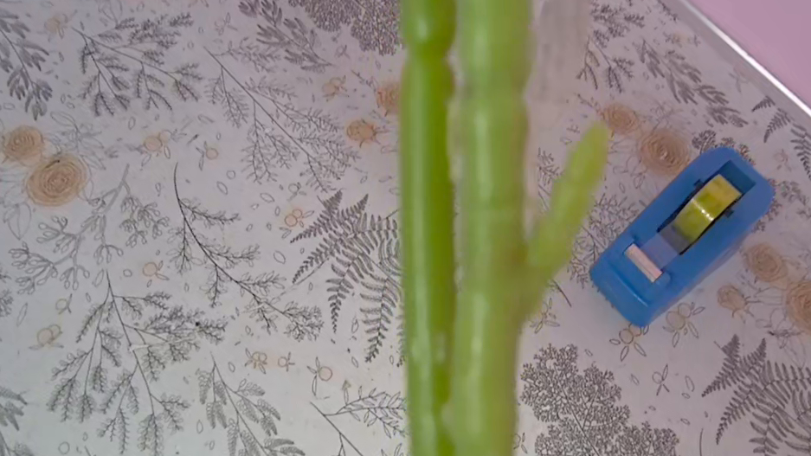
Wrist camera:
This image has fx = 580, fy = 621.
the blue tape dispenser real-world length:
5.0 inches.
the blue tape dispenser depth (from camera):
14.3 inches.
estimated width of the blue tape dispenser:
2.2 inches.
